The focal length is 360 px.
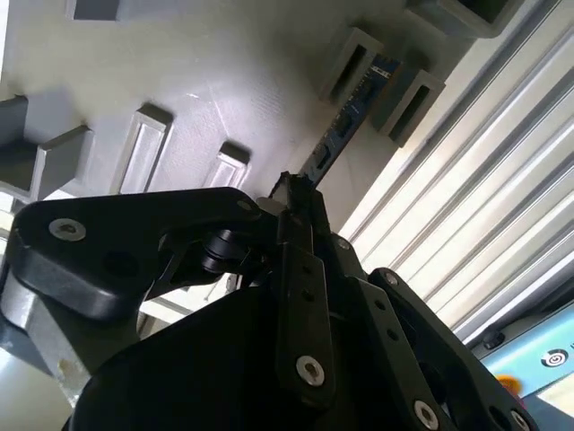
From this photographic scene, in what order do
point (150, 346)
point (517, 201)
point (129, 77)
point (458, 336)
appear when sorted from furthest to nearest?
1. point (458, 336)
2. point (517, 201)
3. point (129, 77)
4. point (150, 346)

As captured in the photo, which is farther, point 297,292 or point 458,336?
point 458,336

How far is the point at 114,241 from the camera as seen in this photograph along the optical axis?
0.075 metres

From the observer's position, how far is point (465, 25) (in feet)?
0.456

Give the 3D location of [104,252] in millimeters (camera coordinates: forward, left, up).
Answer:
(71, 37, -8)

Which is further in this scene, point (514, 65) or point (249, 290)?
point (514, 65)

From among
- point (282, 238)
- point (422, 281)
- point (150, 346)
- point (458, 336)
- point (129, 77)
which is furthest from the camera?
point (458, 336)

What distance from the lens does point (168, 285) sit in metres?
0.093

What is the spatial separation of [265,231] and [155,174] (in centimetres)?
12.0

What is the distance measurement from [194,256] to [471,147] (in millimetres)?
180

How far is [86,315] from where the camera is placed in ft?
0.215

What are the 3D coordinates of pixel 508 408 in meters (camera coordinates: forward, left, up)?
(0.079, -0.050, -0.043)

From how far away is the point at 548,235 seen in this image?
0.779ft

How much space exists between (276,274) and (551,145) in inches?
8.07

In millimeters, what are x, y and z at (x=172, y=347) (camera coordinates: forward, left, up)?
(64, 20, -24)

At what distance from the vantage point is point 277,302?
7.9cm

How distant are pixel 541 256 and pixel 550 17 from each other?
153 millimetres

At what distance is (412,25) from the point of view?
6.78 inches

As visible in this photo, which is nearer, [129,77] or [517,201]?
[129,77]

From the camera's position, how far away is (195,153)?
7.99 inches

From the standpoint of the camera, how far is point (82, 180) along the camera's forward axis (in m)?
0.210

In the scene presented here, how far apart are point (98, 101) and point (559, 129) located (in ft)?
0.851

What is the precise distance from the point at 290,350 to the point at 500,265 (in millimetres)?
239
